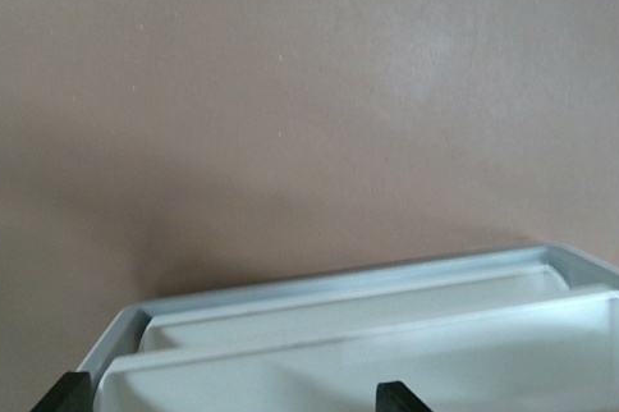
In the photo, the drawer @ (370, 372) is found to the right of the gripper.
Looking down the gripper's axis, the fingertips are behind the drawer @ (370, 372) by 7.1 centimeters.
